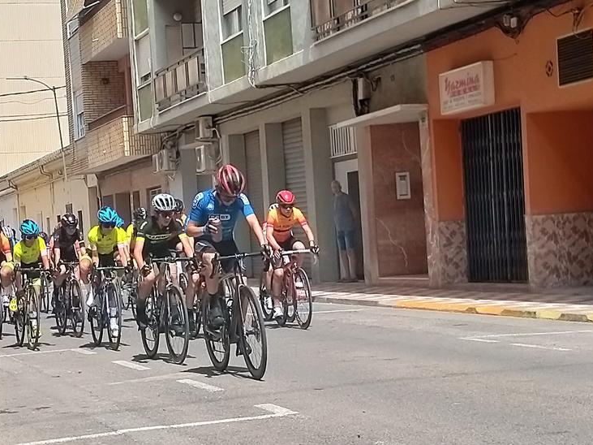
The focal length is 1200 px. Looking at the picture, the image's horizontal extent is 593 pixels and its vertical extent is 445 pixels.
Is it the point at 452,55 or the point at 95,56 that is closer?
the point at 452,55

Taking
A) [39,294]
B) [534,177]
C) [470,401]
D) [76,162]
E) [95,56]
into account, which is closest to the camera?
[470,401]

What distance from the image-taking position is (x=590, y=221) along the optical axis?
19051mm

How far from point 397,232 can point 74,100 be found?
19.7 meters

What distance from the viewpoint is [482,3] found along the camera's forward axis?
17.5 metres

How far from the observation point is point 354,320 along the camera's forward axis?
16680mm

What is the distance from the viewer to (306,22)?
73.7 ft

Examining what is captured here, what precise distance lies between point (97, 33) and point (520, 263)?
19.3 meters

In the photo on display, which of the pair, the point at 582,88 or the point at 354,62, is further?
the point at 354,62

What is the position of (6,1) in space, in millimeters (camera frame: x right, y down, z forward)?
(-15557, -11880, 63925)

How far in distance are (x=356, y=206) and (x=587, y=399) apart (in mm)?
16706

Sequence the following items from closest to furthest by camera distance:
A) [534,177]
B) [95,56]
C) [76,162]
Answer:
[534,177], [95,56], [76,162]

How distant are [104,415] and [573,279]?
1116 cm

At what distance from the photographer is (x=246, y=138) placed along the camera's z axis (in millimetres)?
30349

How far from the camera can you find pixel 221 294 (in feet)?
35.9

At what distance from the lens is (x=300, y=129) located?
2707 cm

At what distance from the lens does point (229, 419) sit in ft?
27.8

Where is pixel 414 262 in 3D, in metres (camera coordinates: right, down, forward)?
(2.34, 0.80, 24.02)

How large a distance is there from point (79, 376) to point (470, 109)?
9.84 meters

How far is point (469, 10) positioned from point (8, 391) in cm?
998

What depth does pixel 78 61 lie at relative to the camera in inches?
1515

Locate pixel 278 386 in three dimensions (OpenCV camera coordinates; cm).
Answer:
(-15, 137, 1003)

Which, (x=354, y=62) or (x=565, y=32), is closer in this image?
(x=565, y=32)
